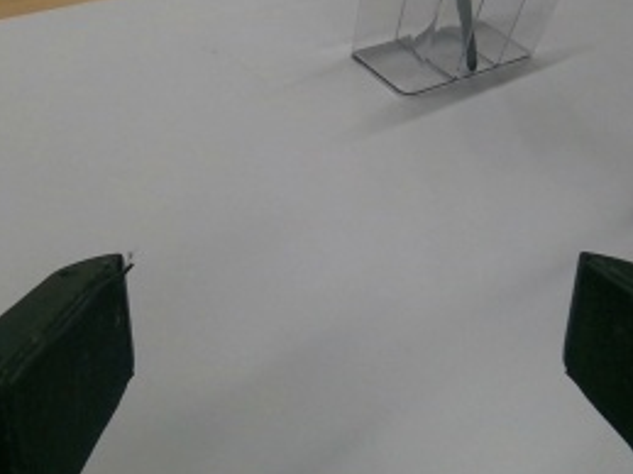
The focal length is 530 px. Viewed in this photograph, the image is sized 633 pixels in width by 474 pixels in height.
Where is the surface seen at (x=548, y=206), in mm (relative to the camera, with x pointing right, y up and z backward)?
(120, 16, -280)

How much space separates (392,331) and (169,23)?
272 millimetres

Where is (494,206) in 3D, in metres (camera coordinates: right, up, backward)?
(0.091, 0.015, -0.275)

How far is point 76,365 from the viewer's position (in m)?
0.075

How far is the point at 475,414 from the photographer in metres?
0.196

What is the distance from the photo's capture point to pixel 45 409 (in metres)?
0.067

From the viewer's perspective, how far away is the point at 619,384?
0.086 metres

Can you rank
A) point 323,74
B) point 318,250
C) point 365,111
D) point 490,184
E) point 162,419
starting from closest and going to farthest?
1. point 162,419
2. point 318,250
3. point 490,184
4. point 365,111
5. point 323,74

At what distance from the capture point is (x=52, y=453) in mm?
69

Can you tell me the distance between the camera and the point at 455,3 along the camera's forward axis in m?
0.299

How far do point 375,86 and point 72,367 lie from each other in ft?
0.969

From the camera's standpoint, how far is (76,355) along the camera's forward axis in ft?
0.247

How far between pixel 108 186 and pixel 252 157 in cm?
7.4

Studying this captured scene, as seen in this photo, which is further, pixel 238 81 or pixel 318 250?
pixel 238 81

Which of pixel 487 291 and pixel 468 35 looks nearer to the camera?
pixel 487 291

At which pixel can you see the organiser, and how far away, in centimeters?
(453, 23), 30.8 centimeters

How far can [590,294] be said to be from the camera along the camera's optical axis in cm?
9.2

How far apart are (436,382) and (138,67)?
254 millimetres
